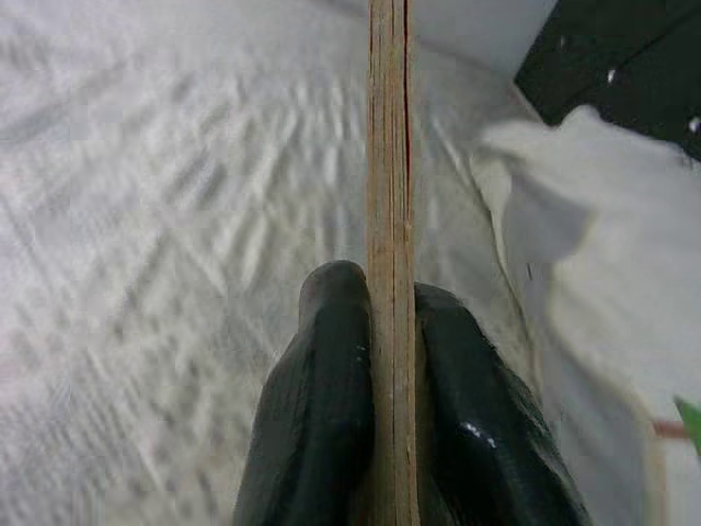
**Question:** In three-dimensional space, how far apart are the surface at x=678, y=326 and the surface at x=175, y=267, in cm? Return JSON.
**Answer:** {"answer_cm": 37.1}

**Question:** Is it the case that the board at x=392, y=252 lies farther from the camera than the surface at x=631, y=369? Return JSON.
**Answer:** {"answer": false}

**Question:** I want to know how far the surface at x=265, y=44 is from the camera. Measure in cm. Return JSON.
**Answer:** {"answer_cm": 79.9}

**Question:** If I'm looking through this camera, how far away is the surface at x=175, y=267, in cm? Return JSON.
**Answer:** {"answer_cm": 34.7}

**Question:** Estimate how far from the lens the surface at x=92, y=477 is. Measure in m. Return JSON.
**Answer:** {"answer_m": 0.229}

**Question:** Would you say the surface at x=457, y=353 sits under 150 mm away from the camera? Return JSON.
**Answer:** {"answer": true}

